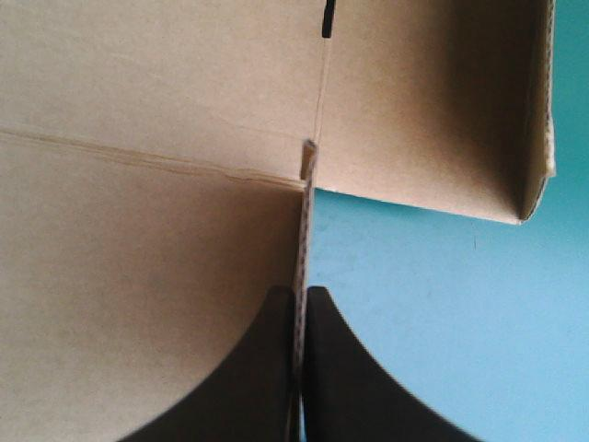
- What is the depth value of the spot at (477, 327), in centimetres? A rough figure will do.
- I'd say 25 centimetres.
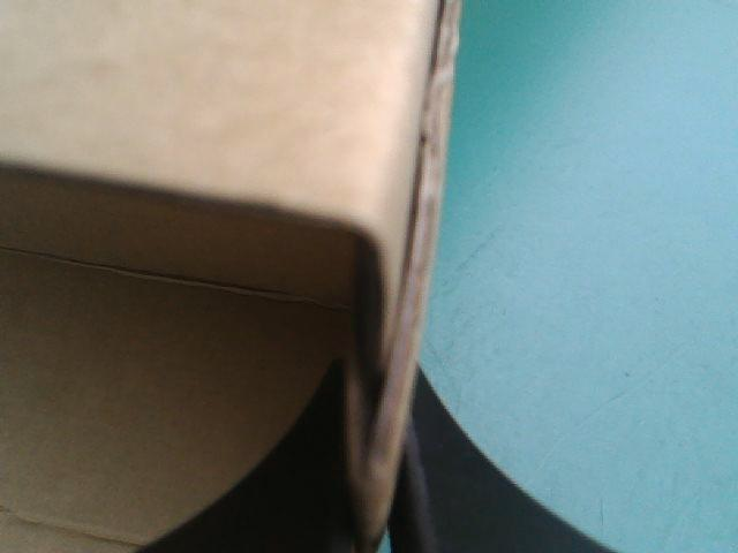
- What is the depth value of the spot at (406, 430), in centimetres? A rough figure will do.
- I'd say 9 centimetres.
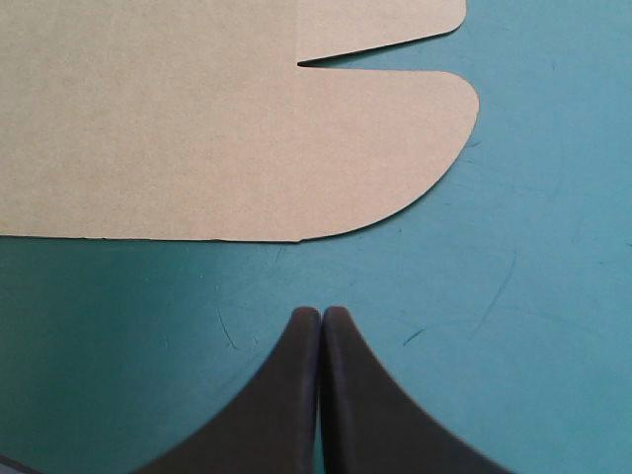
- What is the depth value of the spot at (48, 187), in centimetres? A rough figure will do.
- I'd say 23 centimetres.
